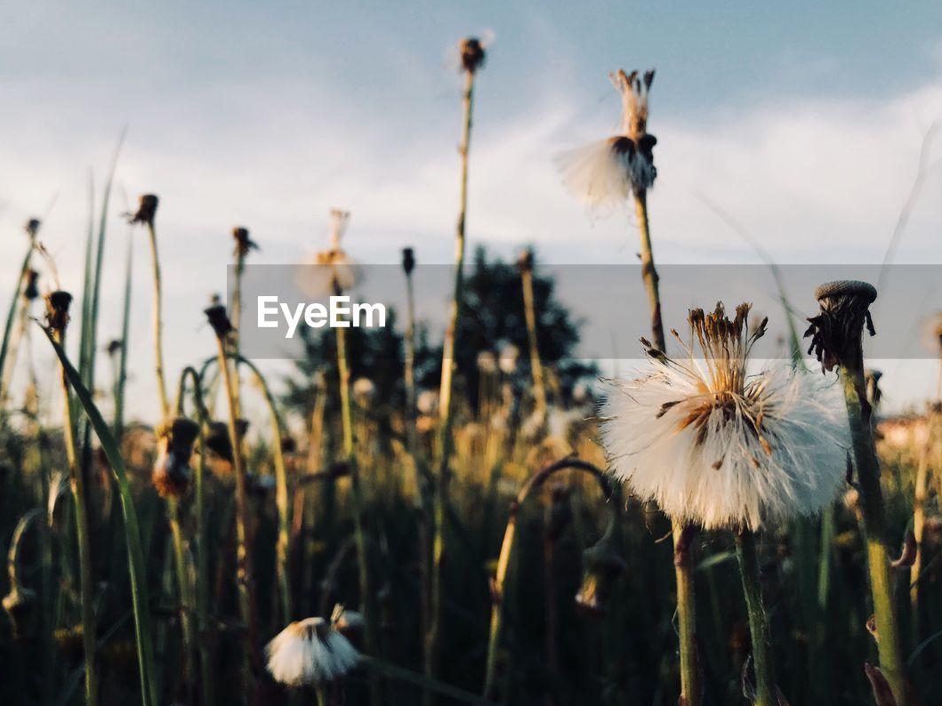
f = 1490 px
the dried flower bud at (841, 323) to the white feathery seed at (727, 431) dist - 29 millimeters
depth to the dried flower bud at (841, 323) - 242 millimeters
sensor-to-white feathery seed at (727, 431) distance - 259 millimeters
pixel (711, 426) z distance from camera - 261 millimeters
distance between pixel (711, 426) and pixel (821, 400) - 21 millimeters
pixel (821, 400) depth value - 263 millimeters
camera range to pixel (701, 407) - 262 millimeters
